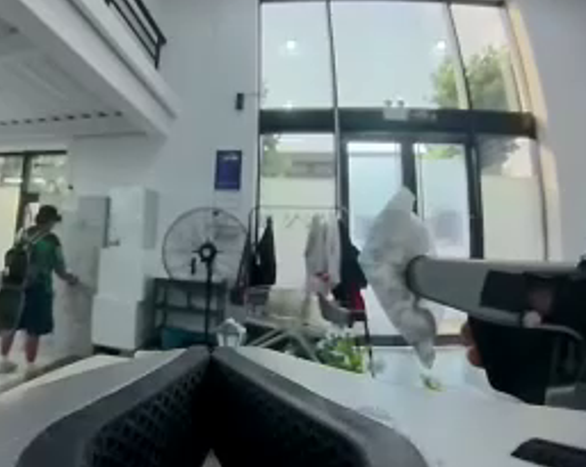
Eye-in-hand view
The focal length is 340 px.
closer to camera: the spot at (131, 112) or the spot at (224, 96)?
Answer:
the spot at (131, 112)
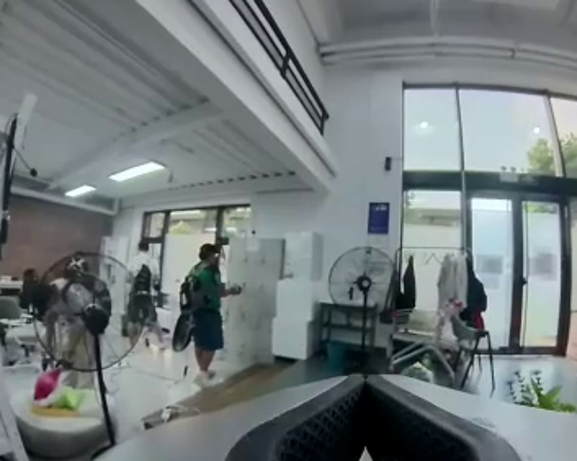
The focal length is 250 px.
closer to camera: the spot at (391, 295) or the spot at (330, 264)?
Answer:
the spot at (391, 295)
